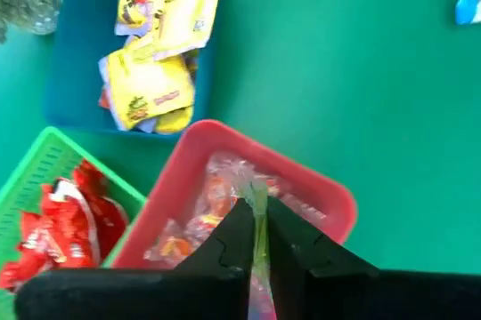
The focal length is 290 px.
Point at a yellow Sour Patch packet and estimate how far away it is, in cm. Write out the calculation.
Position in the image: (151, 89)
Edge pixels: (110, 95), (185, 65)
Apparent size = sqrt((185 - 110)**2 + (95 - 65)**2) = 81 px
True size ~ 7.5 cm
Distance = focal length * true size / apparent size = 290 * 7.5 / 81 = 26.9 cm
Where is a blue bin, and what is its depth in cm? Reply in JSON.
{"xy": [86, 41], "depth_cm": 26.5}
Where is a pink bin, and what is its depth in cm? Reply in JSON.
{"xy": [209, 138], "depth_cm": 22.3}
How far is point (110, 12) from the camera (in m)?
0.287
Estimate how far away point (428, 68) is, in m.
0.246
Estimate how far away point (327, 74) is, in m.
0.261
